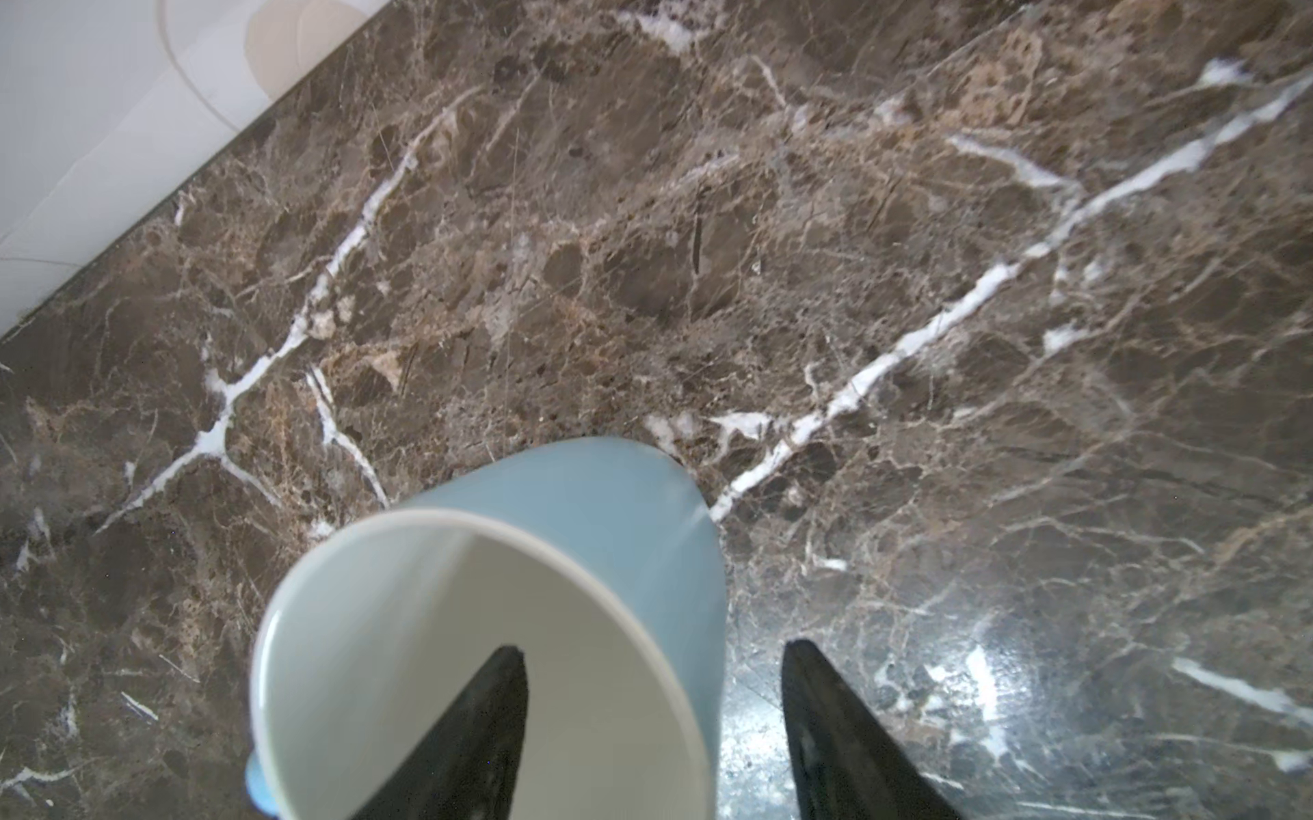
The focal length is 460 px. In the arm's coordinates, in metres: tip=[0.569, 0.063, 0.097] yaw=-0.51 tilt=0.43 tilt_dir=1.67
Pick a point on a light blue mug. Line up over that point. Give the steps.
Light blue mug: pixel (558, 553)
Going straight down, the gripper lands at: (701, 533)
Error right in the picture: about -0.006 m
Error up in the picture: about 0.035 m (as if seen from straight overhead; perspective puts the point's pixel below the landing spot)
Picture right, in the arm's axes = (cos(yaw), sin(yaw)) = (cos(-0.51), sin(-0.51)) = (0.873, -0.488)
Picture up, in the arm's axes = (-sin(yaw), cos(yaw)) = (0.488, 0.873)
Move = error right * picture right + error up * picture up = -0.006 * (0.873, -0.488) + 0.035 * (0.488, 0.873) = (0.012, 0.033) m
Target = tip + move = (0.569, 0.063) + (0.012, 0.033) = (0.581, 0.096) m
Distance to move = sqrt(0.012^2 + 0.033^2) = 0.035 m
Lined up before the move (within 0.02 m)? 0.035 >= 0.02, so no
